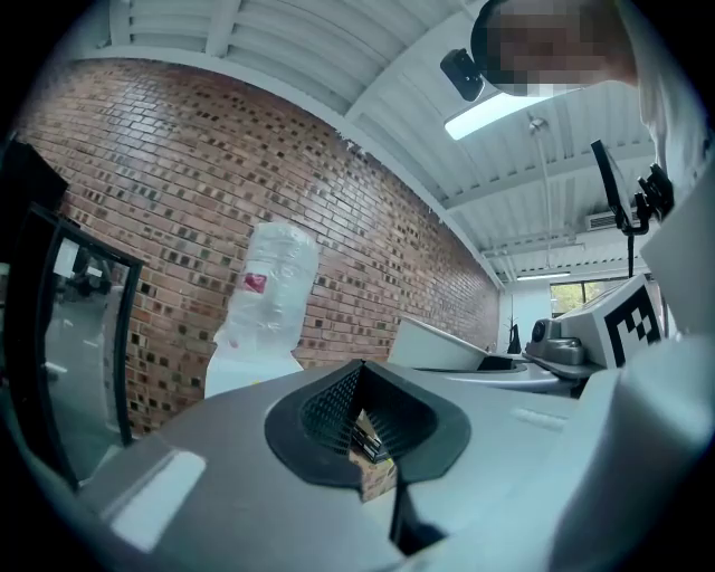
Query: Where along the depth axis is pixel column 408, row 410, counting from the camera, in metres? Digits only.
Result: 0.065
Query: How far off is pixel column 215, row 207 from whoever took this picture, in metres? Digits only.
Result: 0.616
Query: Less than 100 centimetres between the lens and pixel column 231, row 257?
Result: Yes.
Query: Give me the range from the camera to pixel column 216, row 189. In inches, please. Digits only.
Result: 24.1
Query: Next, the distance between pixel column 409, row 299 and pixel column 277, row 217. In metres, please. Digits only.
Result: 1.140
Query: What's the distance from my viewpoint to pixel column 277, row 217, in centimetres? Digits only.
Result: 80.4
